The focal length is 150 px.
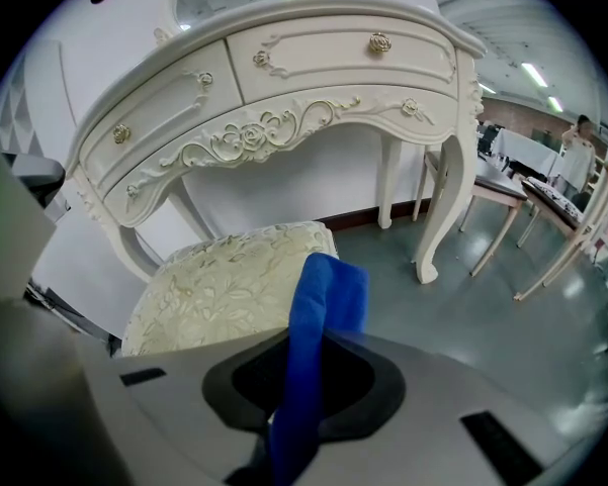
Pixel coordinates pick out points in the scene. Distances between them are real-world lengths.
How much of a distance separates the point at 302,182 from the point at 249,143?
50.6cm

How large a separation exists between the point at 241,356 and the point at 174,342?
0.425ft

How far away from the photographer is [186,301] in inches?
6.07

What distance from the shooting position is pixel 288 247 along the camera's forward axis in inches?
7.47

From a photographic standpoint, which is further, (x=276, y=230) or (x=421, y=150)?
(x=421, y=150)

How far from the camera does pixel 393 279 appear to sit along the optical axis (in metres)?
0.582

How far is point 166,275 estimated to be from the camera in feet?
0.678

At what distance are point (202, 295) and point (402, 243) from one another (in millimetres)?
829

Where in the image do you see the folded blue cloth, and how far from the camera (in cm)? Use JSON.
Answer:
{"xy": [321, 313], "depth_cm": 9.8}

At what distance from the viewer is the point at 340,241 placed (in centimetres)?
80.4

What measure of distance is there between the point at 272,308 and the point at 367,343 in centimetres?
8.6

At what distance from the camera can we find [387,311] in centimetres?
49.6

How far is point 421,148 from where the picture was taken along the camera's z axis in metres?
0.590

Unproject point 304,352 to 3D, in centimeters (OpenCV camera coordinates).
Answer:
(0.0, 6.9, 8.3)

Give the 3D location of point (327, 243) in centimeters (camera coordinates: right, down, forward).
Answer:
(3.2, 0.0, 21.0)

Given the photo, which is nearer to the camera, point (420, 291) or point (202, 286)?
point (202, 286)

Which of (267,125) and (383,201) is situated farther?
(383,201)

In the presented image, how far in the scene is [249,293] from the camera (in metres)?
0.147
